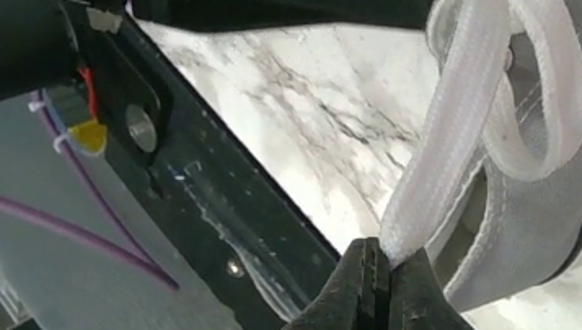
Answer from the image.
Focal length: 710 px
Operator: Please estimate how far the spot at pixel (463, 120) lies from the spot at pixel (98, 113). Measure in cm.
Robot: 39.1 cm
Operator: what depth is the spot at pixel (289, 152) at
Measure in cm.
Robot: 35.6 cm
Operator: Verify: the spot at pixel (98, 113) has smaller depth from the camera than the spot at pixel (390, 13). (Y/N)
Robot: N
